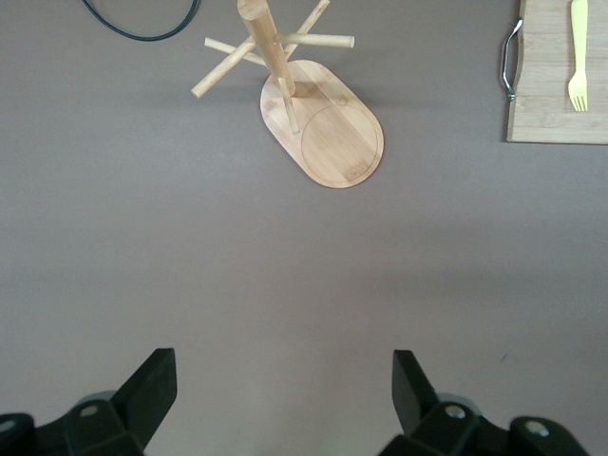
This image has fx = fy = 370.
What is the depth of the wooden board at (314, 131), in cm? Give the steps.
True span ≈ 13.6 cm
Edges: (289, 154), (354, 95)
Apparent span = √((354 - 289)² + (154 - 95)²) = 88 px
Depth = focal length · true span / apparent span = 370 · 13.6 / 88 = 57.2 cm
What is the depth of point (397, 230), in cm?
60.1
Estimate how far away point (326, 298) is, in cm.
62.2
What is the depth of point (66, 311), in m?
0.65
